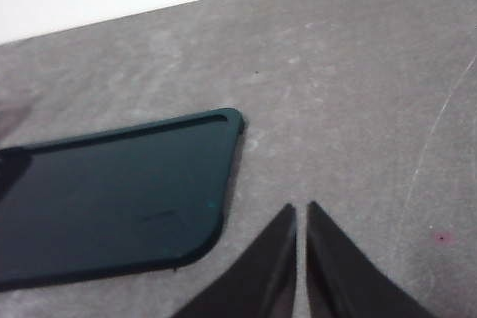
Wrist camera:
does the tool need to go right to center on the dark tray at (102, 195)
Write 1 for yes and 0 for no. 0
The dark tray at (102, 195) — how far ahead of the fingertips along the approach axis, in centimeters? About 19.5 centimeters
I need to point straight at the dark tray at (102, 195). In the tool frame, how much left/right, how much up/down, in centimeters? Left by 15.1 centimeters, down by 11.4 centimeters
